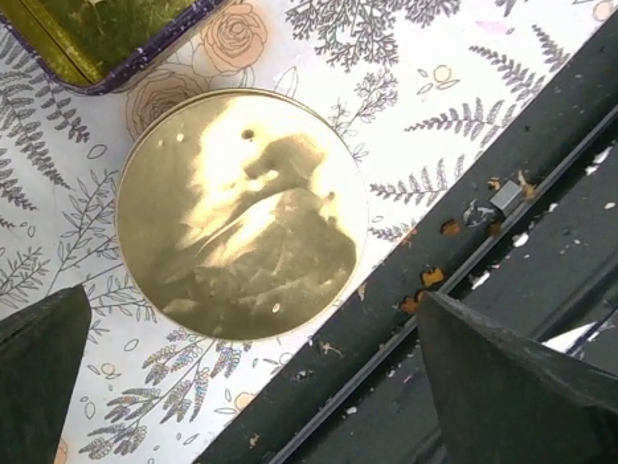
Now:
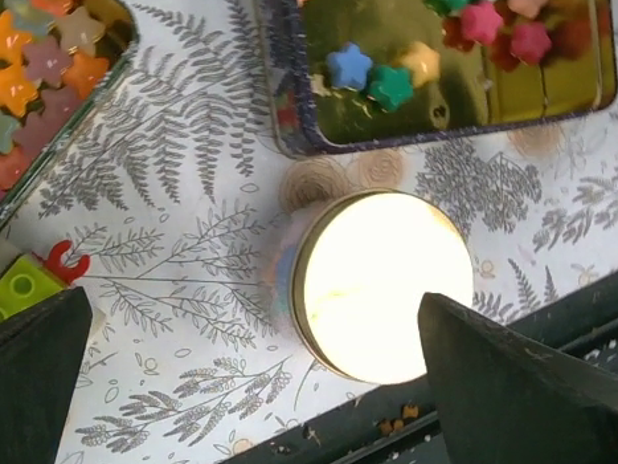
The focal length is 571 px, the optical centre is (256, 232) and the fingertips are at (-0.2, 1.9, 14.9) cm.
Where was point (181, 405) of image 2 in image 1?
[160, 390]
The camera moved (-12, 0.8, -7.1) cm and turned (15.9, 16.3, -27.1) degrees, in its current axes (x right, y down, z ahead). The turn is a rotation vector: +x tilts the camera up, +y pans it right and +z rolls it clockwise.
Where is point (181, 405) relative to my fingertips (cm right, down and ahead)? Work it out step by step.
Same point in image 1: (160, 390)
Lens distortion: small
With the camera's turn undone = (160, 390) rotated by (-15.9, -16.3, 27.1) degrees = (-162, 482)
Disparity in x = -162 - 181 = -343 px
Pixels from centre = -162 - 256 = -418 px
Depth = (focal length * move right - pixels from centre * move ahead) / disparity = (571 * (-12) - (-418) * (-7.1)) / (-343) = (-6852 - 2967.8) / (-343) = -9819.8 / (-343) = 28.6 cm
Right of the camera = (x - centre x) * depth / focal length = (181 - 256) * 28.6 / 571 = -3.8 cm
Down from the camera = (y - centre y) * depth / focal length = (405 - 232) * 28.6 / 571 = 8.7 cm
Offset = (right, down, depth) - fingertips = (-3.8, 8.7, 28.6) - (-0.2, 1.9, 14.9) = (-3.6, 6.8, 13.7) cm
Would the fingertips close on that exact spot? no
